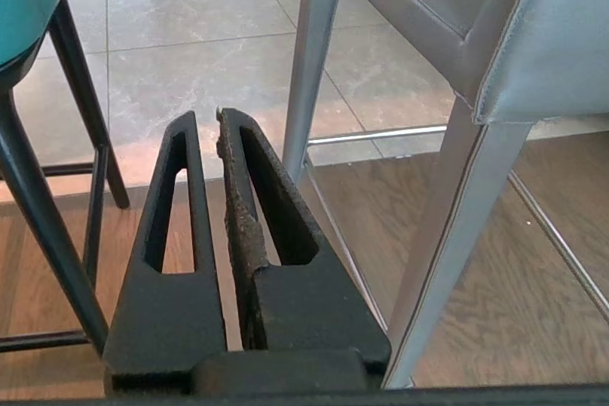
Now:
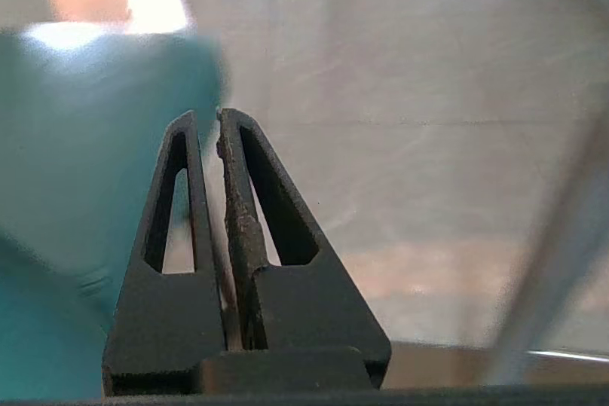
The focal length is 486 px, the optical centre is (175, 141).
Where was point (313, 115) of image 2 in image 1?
[153, 41]
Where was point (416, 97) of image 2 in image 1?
[232, 22]
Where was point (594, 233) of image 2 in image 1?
[322, 8]
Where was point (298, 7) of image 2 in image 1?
out of view
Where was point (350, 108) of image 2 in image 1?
[182, 33]
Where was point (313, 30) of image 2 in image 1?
out of view
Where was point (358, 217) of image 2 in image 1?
[196, 104]
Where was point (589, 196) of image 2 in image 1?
out of view
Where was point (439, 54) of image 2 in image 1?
out of view
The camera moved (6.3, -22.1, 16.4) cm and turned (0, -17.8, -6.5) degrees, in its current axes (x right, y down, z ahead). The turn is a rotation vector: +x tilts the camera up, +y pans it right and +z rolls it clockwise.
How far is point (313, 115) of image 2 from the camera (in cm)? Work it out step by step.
In image 1: (153, 41)
Lens distortion: small
With the camera's turn undone = (153, 41) rotated by (0, 17.8, 6.5) degrees = (319, 44)
Disparity in y = 44 − 115 = -71 px
Pixels from centre = 44 − 141 = -97 px
Depth = (focal length × move down − pixels from centre × move ahead) ÷ disparity = (486 × (-22.1) − (-97) × 16.4) ÷ (-71) = (-10740.6 − (-1590.8)) ÷ (-71) = -9149.8 ÷ (-71) = 128.9 cm
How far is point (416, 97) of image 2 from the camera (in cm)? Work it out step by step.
In image 1: (232, 22)
Lens distortion: small
With the camera's turn undone = (232, 22) rotated by (0, 17.8, 6.5) degrees = (411, 28)
Disparity in y = 28 − 97 = -69 px
Pixels from centre = 28 − 141 = -113 px
Depth = (focal length × move down − pixels from centre × move ahead) ÷ disparity = (486 × (-22.1) − (-113) × 16.4) ÷ (-69) = (-10740.6 − (-1853.2)) ÷ (-69) = -8887.4 ÷ (-69) = 128.8 cm
